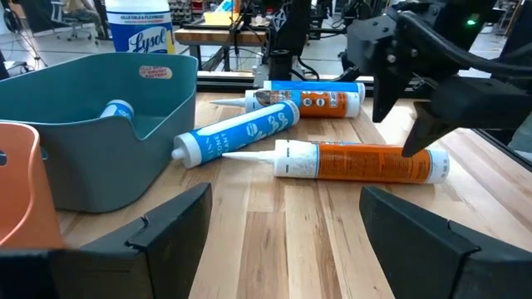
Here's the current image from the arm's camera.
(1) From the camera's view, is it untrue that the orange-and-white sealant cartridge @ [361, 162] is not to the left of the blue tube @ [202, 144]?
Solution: no
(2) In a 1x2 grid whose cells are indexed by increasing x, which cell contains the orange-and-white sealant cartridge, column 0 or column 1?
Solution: column 1
